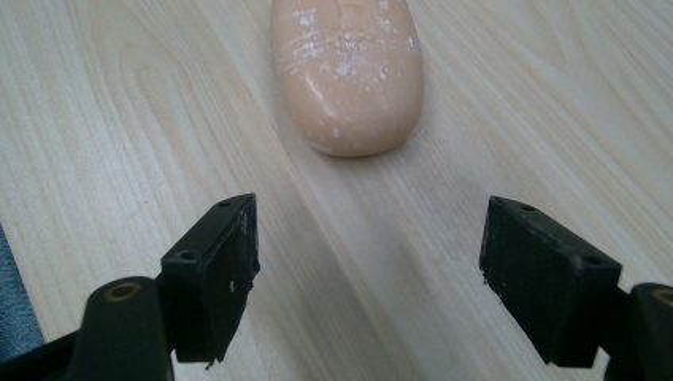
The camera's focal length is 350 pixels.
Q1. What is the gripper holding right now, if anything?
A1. Nothing, the jaws are empty

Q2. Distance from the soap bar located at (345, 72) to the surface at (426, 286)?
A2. 0.086 meters.

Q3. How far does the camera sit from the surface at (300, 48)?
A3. 0.127 meters.

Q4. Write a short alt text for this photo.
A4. Robot gripper over a wood-grain table

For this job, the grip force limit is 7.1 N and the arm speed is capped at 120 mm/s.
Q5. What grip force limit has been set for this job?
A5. The grip force limit is 7.1 N.

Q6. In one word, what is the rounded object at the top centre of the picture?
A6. Soap

